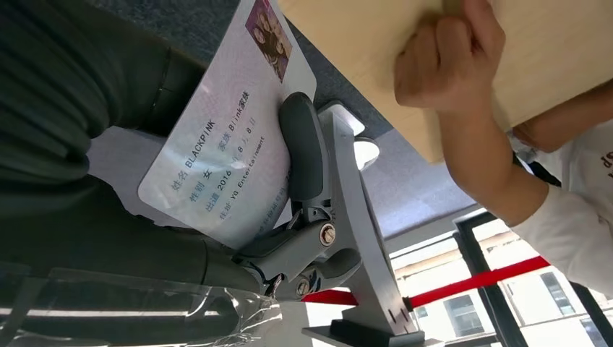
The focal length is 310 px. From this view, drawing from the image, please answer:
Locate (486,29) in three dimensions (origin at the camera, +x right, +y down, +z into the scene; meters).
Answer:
(0.161, -0.132, 0.274)

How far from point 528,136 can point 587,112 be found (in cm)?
7.6

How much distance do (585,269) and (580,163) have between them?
0.211 meters

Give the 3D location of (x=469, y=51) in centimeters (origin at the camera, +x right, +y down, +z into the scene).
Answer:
(14.8, -11.4, 27.8)

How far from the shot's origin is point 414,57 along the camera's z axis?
30.1 cm

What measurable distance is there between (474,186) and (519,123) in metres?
0.131

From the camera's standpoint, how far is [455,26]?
0.272 m

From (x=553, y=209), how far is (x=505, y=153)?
6.88 inches

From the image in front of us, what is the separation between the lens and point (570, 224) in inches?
19.68

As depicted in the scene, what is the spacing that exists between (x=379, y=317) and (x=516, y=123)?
27.01 inches

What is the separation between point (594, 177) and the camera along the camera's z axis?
57.2 centimetres

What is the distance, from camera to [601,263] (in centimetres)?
49.0

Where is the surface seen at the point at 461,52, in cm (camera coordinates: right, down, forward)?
(13.9, -11.1, 27.4)

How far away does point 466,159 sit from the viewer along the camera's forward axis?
1.365 ft

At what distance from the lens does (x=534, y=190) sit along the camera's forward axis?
491 millimetres

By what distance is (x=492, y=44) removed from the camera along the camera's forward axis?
27.8 cm

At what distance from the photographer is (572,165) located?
2.001ft
